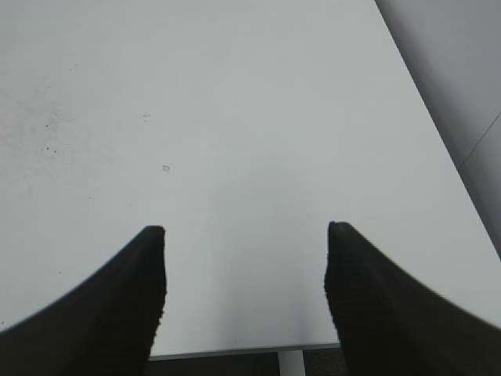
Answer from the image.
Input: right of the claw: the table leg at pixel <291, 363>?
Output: Yes
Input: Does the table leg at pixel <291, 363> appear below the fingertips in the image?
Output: Yes
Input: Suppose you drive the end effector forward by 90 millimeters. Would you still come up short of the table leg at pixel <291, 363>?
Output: Yes
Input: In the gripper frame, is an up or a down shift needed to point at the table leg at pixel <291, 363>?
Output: Down
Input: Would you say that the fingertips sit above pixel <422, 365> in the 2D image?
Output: Yes
